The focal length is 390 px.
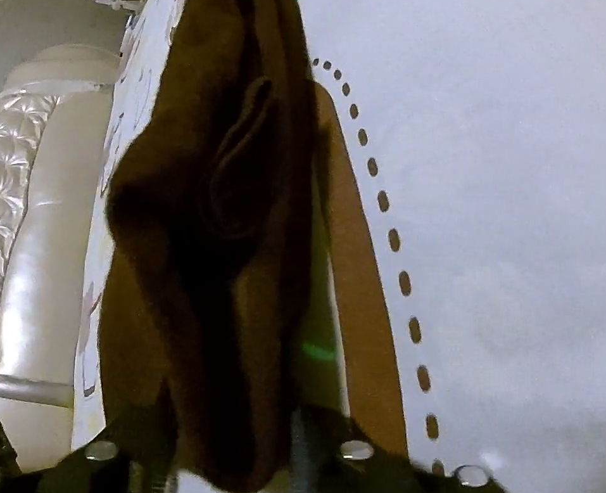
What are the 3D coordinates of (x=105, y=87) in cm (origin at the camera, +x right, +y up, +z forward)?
(-81.1, 70.6, 142.5)

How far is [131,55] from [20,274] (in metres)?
0.89

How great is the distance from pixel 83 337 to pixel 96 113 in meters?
0.97

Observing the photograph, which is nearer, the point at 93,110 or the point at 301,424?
the point at 301,424

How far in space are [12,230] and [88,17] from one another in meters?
1.74

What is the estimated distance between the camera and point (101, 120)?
134.9cm

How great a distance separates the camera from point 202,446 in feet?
0.31

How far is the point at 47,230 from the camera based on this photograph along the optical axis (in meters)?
1.08

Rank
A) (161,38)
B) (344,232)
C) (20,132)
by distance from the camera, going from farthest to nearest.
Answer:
(20,132), (161,38), (344,232)

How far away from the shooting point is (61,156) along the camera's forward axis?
4.011ft

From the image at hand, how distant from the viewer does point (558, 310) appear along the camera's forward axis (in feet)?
0.20

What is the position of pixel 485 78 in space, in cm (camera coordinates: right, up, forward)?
(4.5, 4.0, 7.9)

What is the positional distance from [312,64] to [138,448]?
14.7 cm

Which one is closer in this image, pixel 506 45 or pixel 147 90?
pixel 506 45

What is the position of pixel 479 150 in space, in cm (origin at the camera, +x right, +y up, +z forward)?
(4.0, 2.2, 8.0)

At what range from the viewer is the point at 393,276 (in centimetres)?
9.7

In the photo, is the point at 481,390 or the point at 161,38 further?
the point at 161,38

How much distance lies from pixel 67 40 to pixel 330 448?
8.332ft

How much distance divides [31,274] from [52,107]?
30.34 inches

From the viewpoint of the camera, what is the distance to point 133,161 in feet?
0.33

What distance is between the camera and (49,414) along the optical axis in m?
0.84

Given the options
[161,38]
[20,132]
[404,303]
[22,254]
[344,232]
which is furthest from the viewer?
[20,132]

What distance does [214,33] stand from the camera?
0.15 metres
